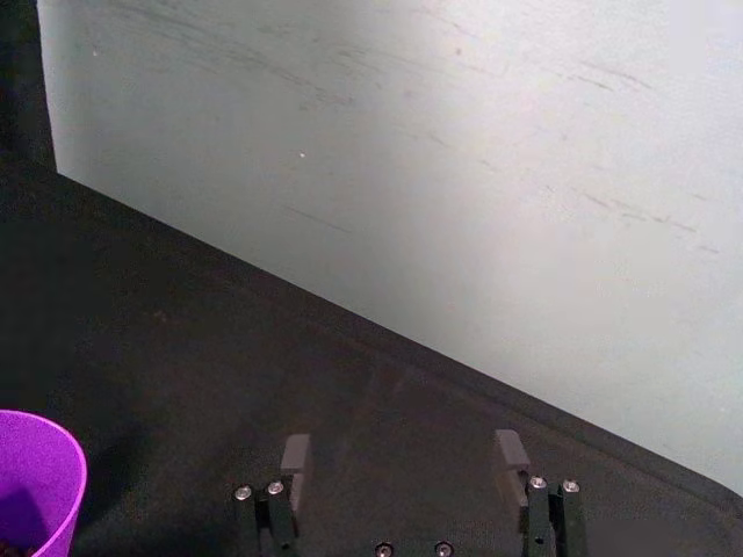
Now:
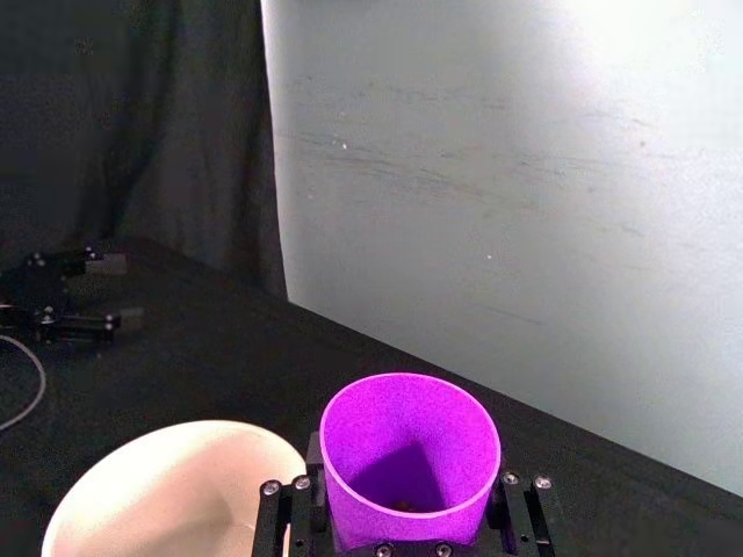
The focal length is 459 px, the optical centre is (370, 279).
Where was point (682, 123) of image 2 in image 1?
[494, 36]
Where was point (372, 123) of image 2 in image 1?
out of view
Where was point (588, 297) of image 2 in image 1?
[393, 206]
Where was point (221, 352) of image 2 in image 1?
out of view
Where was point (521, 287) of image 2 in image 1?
[332, 191]
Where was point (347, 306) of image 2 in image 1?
[140, 200]
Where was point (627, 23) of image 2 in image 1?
out of view
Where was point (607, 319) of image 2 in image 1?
[408, 230]
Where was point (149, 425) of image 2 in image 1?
out of view
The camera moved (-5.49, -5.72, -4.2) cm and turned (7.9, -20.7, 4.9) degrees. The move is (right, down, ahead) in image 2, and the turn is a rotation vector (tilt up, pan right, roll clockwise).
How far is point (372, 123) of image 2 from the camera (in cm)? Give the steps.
Same point in image 1: out of view, so can't triangulate
Estimated depth ≈ 81.8 cm
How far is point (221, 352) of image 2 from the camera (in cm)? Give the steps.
Same point in image 1: out of view, so can't triangulate
Estimated depth ≈ 51.8 cm
